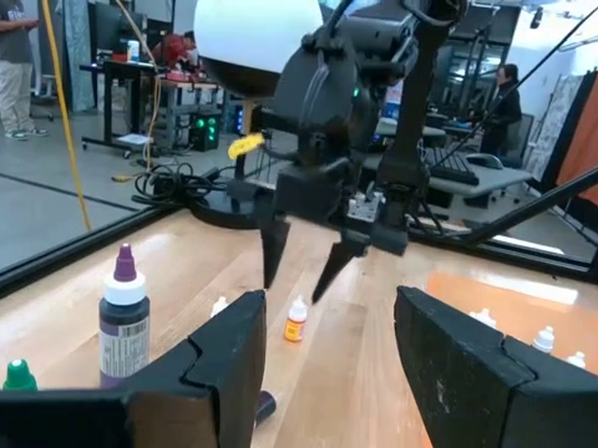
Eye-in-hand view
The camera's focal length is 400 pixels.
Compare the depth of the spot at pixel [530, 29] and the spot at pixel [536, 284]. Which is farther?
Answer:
That would be the spot at pixel [530, 29].
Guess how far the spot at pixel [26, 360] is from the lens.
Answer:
319 millimetres from the camera.
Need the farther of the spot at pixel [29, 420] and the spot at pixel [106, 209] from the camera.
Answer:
The farther one is the spot at pixel [106, 209].
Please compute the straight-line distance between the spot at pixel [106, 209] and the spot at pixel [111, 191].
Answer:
Around 478 millimetres, point to point.
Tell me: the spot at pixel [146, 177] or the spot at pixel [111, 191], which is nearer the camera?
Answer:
The spot at pixel [146, 177], by the look of it.
